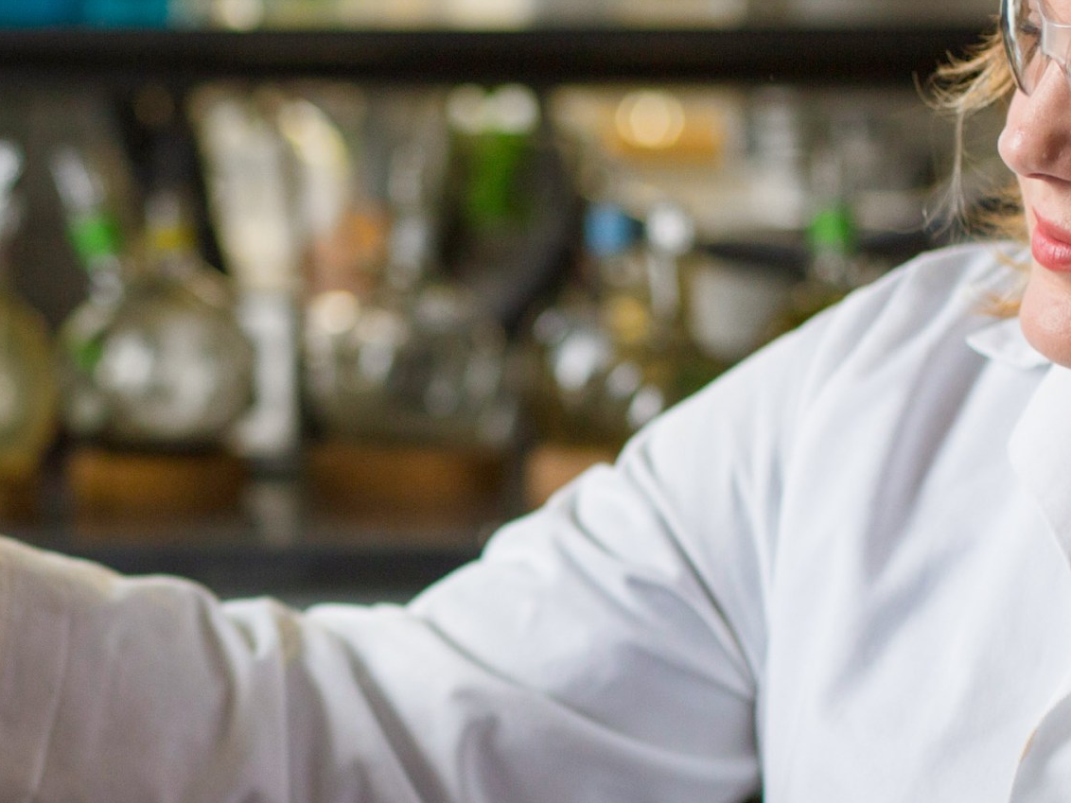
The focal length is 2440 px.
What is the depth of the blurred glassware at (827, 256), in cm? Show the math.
Edge pixels: (831, 149), (779, 334)
True size ≈ 17.0 cm
Size in pixels = sqrt((831 - 779)^2 + (334 - 149)^2) = 192 px
Depth = focal length * true size / size in pixels = 2440 * 17.0 / 192 = 216.0 cm
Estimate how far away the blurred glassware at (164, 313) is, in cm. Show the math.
Edge pixels: (73, 149), (88, 520)
True size ≈ 34.6 cm
Size in pixels = sqrt((88 - 73)^2 + (520 - 149)^2) = 371 px
Depth = focal length * true size / size in pixels = 2440 * 34.6 / 371 = 227.6 cm
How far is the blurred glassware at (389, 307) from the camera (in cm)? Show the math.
Edge pixels: (401, 106), (426, 516)
True size ≈ 39.9 cm
Size in pixels = sqrt((426 - 401)^2 + (516 - 106)^2) = 411 px
Depth = focal length * true size / size in pixels = 2440 * 39.9 / 411 = 236.9 cm
